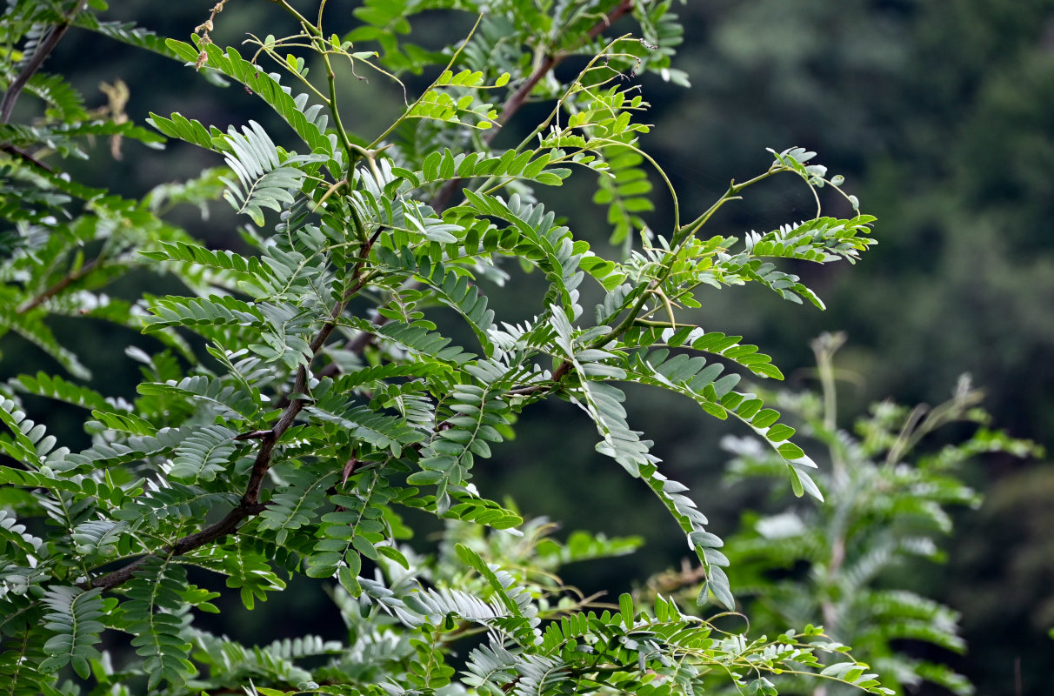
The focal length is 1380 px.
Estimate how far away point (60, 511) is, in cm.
110.6
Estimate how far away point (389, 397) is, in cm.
104.5
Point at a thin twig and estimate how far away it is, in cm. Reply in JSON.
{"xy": [262, 456], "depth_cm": 103.4}
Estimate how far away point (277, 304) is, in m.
1.002
